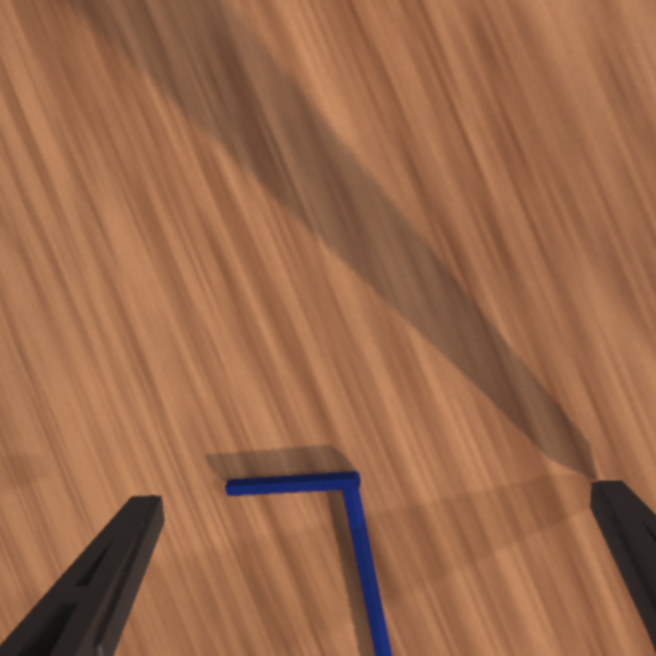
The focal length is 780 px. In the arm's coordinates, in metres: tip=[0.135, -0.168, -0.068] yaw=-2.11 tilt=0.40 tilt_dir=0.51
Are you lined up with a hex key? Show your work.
Hex key: at (355, 524)
Where the gripper would land: (406, 465)
Error right in the image ≈ -0.010 m
Error up in the image ≈ -0.013 m
Image right, in the arm's axes = (cos(yaw), sin(yaw)) = (cos(-2.11), sin(-2.11)) = (-0.513, -0.858)
Image up, in the arm's axes = (-sin(yaw), cos(yaw)) = (0.858, -0.513)
Move = error right × image right + error up × image up = -0.010 × (-0.513, -0.858) + (-0.013) × (0.858, -0.513) = (-0.006, 0.015) m
Target = tip + move = (0.135, -0.168) + (-0.006, 0.015) = (0.129, -0.153) m
Length of the move = √((-0.006)² + 0.015²) = 0.016 m
Lined up (within 0.02 m)? 0.016 < 0.02, so yes
